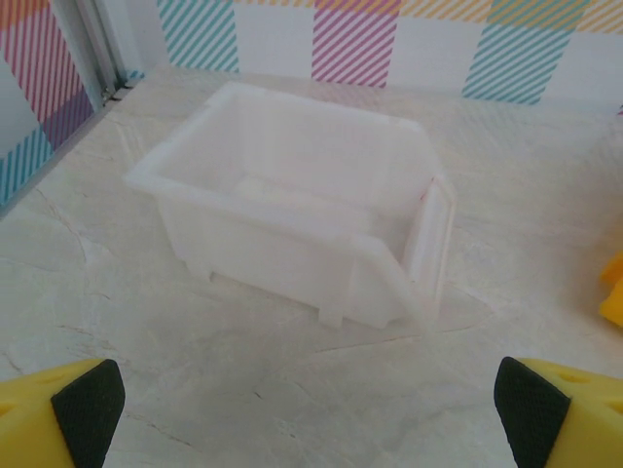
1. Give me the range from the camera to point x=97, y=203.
~29.8 cm
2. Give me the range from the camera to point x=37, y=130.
~38.9 cm
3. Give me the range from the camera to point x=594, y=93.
~41.6 cm
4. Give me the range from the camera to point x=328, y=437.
~19.0 cm
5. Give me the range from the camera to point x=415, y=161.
~25.9 cm
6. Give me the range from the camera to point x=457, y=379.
~21.2 cm
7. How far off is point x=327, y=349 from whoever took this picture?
~22.2 cm
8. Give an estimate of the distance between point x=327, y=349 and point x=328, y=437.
~4.7 cm
